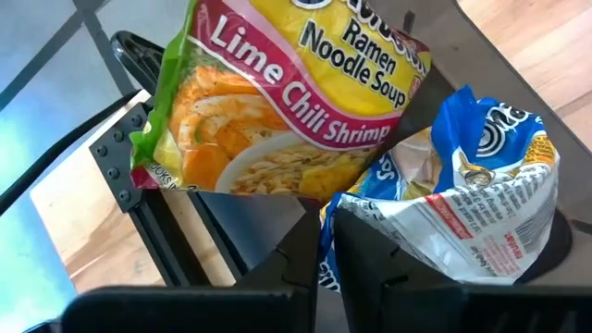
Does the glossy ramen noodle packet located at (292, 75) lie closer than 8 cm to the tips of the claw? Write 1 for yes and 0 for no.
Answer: 1
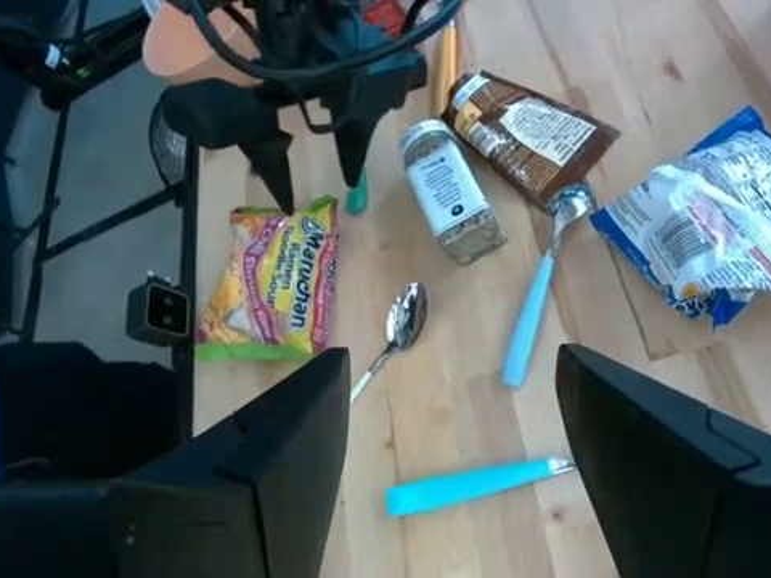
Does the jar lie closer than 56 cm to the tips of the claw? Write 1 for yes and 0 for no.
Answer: 1
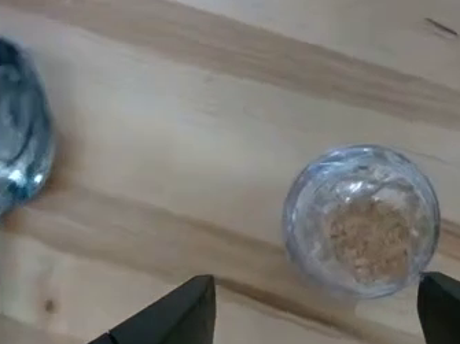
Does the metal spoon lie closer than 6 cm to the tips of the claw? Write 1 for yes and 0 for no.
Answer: 0
